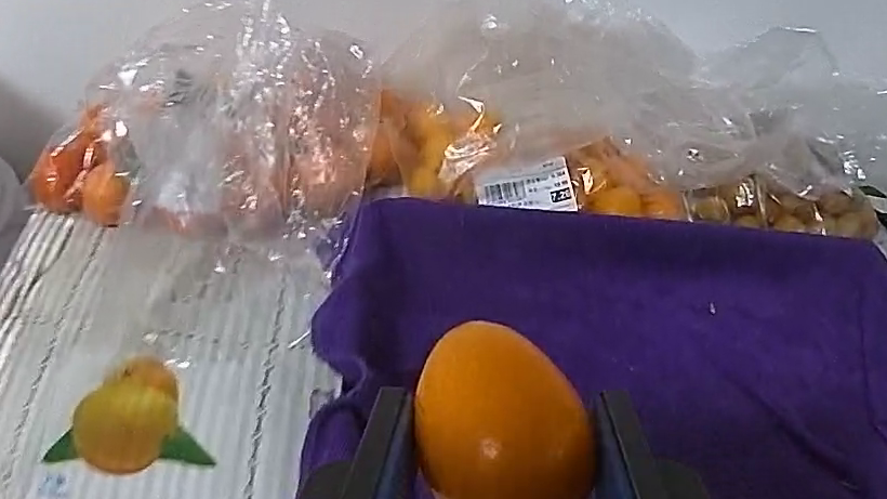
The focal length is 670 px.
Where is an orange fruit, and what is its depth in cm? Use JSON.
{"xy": [503, 428], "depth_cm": 10.4}
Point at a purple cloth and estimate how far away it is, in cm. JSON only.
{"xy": [780, 365], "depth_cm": 35.2}
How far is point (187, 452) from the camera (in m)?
0.268
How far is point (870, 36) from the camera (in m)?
0.452
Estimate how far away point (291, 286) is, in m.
0.348
